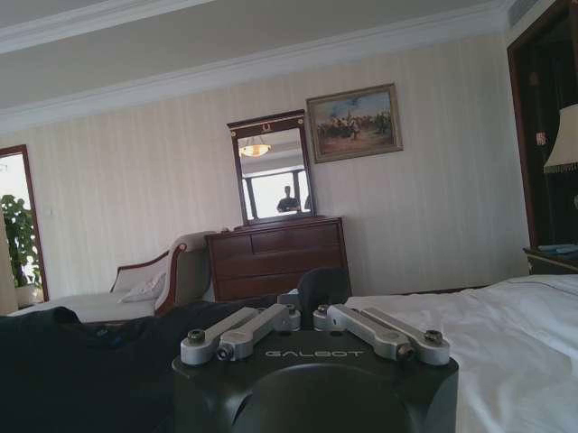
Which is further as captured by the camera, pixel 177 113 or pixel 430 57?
pixel 177 113

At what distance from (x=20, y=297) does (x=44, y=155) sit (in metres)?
2.022

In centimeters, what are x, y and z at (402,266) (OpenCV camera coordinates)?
(107.1, 43.0, 323.6)

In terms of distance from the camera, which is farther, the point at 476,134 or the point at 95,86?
the point at 95,86

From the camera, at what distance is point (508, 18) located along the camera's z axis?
2.908m

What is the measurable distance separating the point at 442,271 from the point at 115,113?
3.558 metres

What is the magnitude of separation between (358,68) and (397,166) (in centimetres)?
97.0

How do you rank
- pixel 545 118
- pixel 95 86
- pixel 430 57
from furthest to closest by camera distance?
pixel 95 86 → pixel 430 57 → pixel 545 118

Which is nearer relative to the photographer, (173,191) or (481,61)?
(481,61)

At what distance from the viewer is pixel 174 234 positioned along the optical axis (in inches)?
141.18

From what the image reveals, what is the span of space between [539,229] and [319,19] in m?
2.487

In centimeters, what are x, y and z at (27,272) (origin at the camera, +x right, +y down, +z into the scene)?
(-345.5, 71.6, 471.1)

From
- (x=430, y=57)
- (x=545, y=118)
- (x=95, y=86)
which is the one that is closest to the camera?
(x=545, y=118)

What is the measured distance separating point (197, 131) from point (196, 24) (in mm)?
1029

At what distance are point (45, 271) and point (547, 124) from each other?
499.5cm

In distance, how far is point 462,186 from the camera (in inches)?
122.32

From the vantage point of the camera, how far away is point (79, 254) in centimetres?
376.4

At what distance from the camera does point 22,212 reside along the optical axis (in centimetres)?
458.0

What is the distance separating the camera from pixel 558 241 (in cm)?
283.1

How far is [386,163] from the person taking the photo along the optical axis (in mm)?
3219

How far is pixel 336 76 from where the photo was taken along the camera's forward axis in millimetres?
3257

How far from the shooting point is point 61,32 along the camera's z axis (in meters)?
2.632

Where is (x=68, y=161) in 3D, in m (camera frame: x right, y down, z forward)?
(-2.307, -0.615, 3.740)
